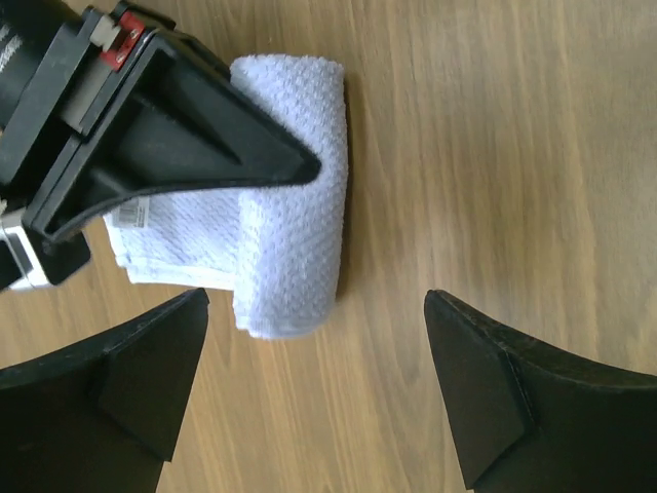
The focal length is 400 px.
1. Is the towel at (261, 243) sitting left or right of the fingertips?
left
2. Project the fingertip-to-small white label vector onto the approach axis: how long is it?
roughly 0.11 m
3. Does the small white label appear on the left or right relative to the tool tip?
left
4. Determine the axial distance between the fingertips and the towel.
roughly 0.04 m
